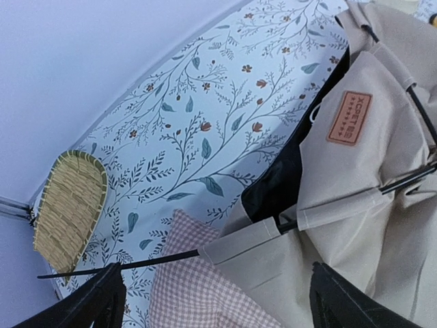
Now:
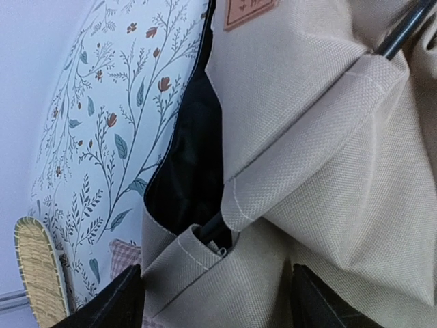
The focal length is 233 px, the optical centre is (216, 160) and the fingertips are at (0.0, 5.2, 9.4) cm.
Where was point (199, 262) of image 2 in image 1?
[270, 234]
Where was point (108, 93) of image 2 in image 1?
[210, 105]
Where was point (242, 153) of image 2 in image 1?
[311, 201]
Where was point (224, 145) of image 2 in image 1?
[301, 192]
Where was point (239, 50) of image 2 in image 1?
[328, 155]
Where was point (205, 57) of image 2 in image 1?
[299, 134]
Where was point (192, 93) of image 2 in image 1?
[288, 153]
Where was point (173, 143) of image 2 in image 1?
[266, 173]
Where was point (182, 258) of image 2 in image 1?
[262, 230]
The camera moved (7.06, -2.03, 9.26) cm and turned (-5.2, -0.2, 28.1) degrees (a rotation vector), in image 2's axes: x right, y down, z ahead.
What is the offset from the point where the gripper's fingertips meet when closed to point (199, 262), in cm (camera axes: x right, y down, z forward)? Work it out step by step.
In image 1: (270, 234)
Lens distortion: too large to triangulate
Depth by eye ≈ 7.7 cm
Right of the camera ≈ -0.6 cm
Down from the camera ≈ 3.6 cm
From the fingertips = (right, down, depth) - fingertips = (-0.6, 3.6, 7.7) - (0.0, 5.2, 9.4) = (-0.6, -1.6, -1.7) cm
Between the fingers? no
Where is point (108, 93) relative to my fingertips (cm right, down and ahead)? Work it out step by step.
In image 1: (210, 105)
Lens distortion: too large to triangulate
Depth by eye ≈ 23.9 cm
Right of the camera ≈ -12.3 cm
Down from the camera ≈ -7.7 cm
From the fingertips = (right, down, depth) - fingertips = (-12.3, -7.7, 23.9) - (0.0, 5.2, 9.4) = (-12.3, -12.9, 14.5) cm
Between the fingers? no
